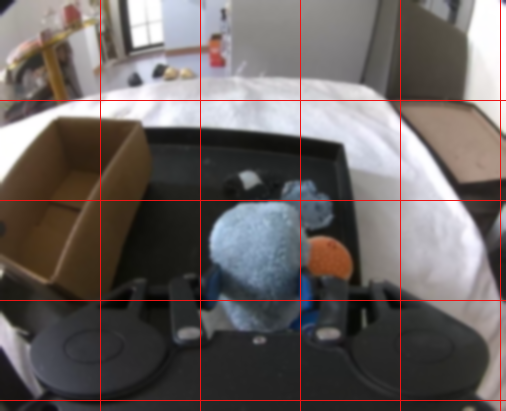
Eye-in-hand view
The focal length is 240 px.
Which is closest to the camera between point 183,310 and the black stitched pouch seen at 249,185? point 183,310
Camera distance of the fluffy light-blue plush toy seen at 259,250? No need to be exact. 116 mm
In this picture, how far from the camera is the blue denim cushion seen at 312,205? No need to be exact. 237 mm
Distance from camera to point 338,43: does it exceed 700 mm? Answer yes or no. yes
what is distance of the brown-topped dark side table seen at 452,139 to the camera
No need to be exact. 403 mm
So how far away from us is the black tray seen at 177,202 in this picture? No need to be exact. 258 mm
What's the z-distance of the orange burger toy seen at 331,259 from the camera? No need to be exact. 190 mm
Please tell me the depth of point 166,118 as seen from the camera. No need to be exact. 392 mm
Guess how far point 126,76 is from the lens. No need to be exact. 1680 mm
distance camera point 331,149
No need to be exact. 295 mm
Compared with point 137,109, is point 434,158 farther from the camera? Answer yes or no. no
